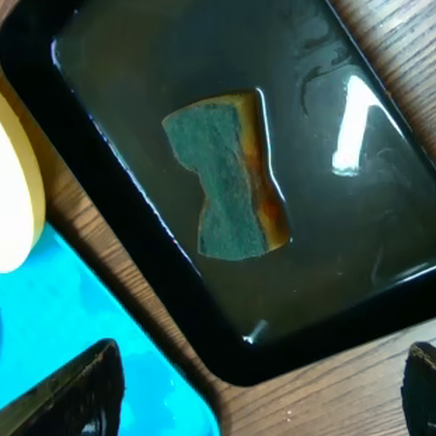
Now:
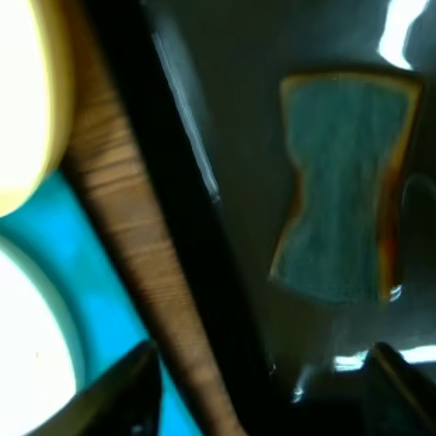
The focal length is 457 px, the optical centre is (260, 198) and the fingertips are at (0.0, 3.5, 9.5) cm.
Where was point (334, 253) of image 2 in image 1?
[225, 224]
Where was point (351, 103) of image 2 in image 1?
[200, 119]
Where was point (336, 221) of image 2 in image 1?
[218, 201]
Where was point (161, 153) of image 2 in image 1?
[103, 190]
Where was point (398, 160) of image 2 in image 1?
[252, 148]
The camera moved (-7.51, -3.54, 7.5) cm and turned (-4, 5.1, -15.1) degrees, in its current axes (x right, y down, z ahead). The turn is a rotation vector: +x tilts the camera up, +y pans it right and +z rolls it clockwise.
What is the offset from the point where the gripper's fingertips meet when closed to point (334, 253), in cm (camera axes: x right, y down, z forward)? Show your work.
In image 1: (225, 224)
Lens distortion: small
Corrected for the turn = (225, 224) rotated by (4, -5.1, 15.1) degrees = (183, 177)
Parallax in x = 183 - 334 = -151 px
Pixels from centre = 183 - 260 = -77 px
Depth = (focal length * move right - pixels from centre * move ahead) / parallax = (457 * (-7.51) - (-77) * 7.5) / (-151) = (-3432.07 - (-577.5)) / (-151) = -2854.57 / (-151) = 18.9 cm
Right of the camera = (x - centre x) * depth / focal length = (334 - 260) * 18.9 / 457 = 3.1 cm
Down from the camera = (y - centre y) * depth / focal length = (253 - 198) * 18.9 / 457 = 2.3 cm
Offset = (right, down, depth) - fingertips = (3.1, 2.3, 18.9) - (0.0, 3.5, 9.5) = (3.1, -1.2, 9.4) cm
If I closed now, would that point be between the fingertips? no
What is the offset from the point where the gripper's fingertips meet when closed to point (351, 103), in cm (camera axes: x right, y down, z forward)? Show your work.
In image 1: (200, 119)
Lens distortion: small
Corrected for the turn = (200, 119) rotated by (4, -5.1, 15.1) degrees = (185, 66)
Parallax in x = 185 - 351 = -166 px
Pixels from centre = 185 - 260 = -75 px
Depth = (focal length * move right - pixels from centre * move ahead) / parallax = (457 * (-7.51) - (-75) * 7.5) / (-166) = (-3432.07 - (-562.5)) / (-166) = -2869.57 / (-166) = 17.3 cm
Right of the camera = (x - centre x) * depth / focal length = (351 - 260) * 17.3 / 457 = 3.4 cm
Down from the camera = (y - centre y) * depth / focal length = (103 - 198) * 17.3 / 457 = -3.6 cm
Offset = (right, down, depth) - fingertips = (3.4, -3.6, 17.3) - (0.0, 3.5, 9.5) = (3.4, -7.1, 7.8) cm
If I closed now, would that point be between the fingertips? no
